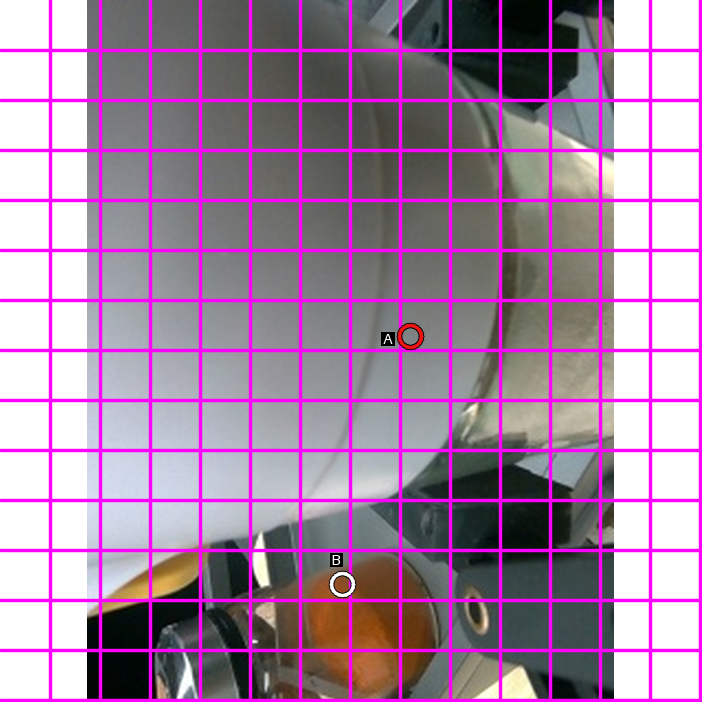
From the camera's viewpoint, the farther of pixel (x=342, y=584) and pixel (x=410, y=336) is pixel (x=342, y=584).
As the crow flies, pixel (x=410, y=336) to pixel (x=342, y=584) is 19.8 cm.
